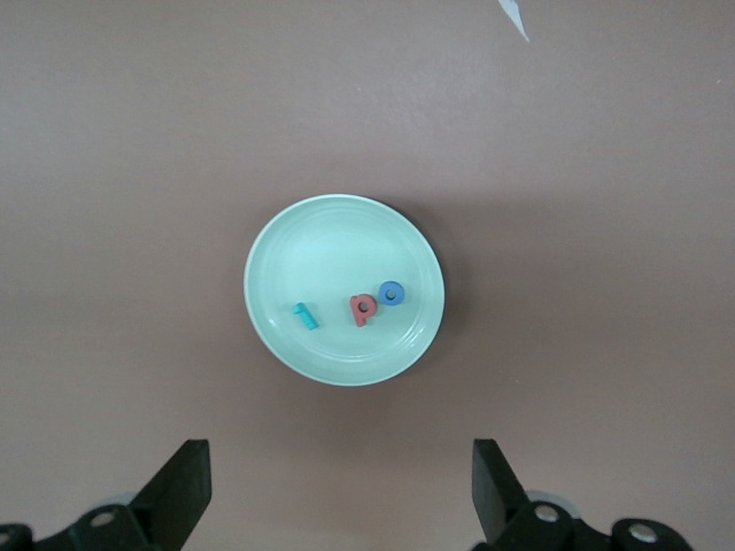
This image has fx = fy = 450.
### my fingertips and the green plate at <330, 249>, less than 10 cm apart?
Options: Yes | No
No

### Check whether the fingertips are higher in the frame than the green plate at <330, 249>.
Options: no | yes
no

